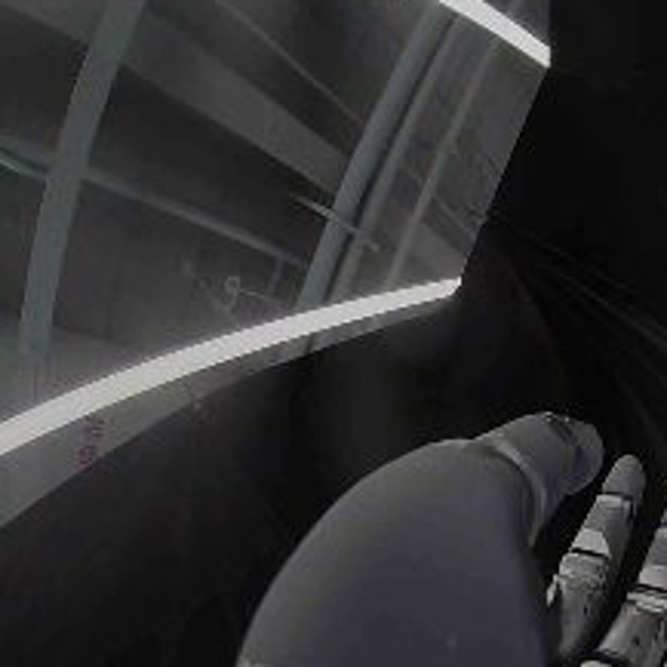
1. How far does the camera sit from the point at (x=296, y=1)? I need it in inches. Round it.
The point at (x=296, y=1) sits about 93 inches away.
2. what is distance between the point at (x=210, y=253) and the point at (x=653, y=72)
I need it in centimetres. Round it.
Approximately 244 centimetres.
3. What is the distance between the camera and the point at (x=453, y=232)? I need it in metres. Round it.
I'd say 3.76 metres.
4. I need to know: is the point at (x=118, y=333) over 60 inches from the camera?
Yep
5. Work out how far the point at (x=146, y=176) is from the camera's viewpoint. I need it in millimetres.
That's 2329 millimetres.
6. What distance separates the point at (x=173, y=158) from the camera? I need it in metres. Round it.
It's 2.38 metres away.
